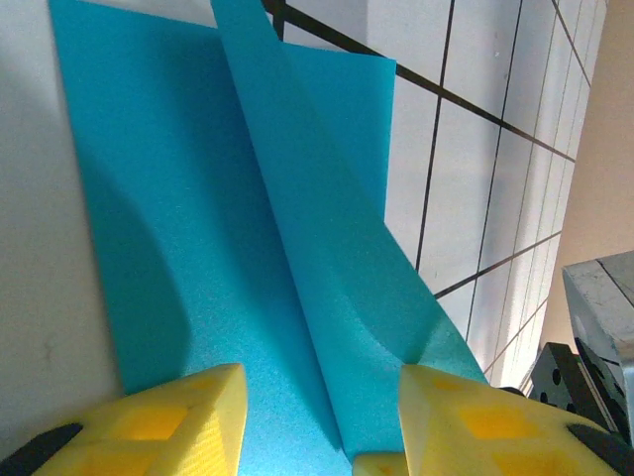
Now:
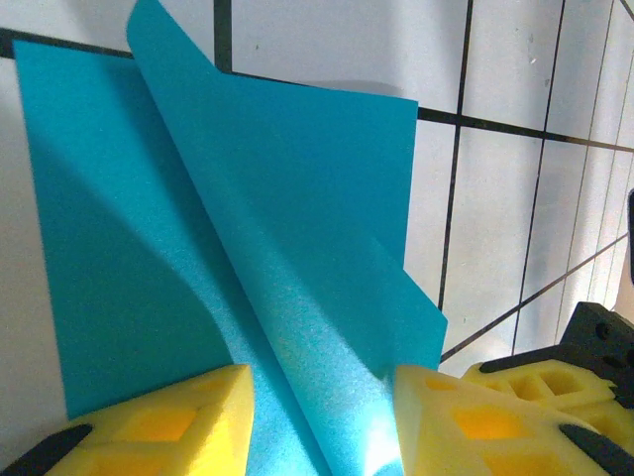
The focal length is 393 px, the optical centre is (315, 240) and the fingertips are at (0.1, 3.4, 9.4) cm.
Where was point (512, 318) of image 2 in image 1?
[471, 286]
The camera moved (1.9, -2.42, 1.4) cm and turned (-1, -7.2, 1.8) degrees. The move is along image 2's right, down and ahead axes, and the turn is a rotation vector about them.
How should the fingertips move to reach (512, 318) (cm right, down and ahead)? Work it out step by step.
Match in image 1: (471, 286)
Lens distortion: small
Without the rotation = (471, 286) rotated by (1, 7.2, -1.8) degrees = (533, 276)
Parallax in y = 276 − 318 = -42 px
Pixels from centre = 276 − 240 = 36 px
Depth = (focal length × move down − pixels from centre × move ahead) / parallax = (393 × (-2.42) − 36 × 1.4) / (-42) = (-951.06 − 50.4) / (-42) = -1001.46 / (-42) = 23.8 cm
Right of the camera ≈ 12.1 cm
Down from the camera ≈ 4.8 cm
From the fingertips = (right, down, depth) − fingertips = (12.1, 4.8, 23.8) − (0.1, 3.4, 9.4) = (12.0, 1.4, 14.4) cm
Would the fingertips close on that exact spot? no
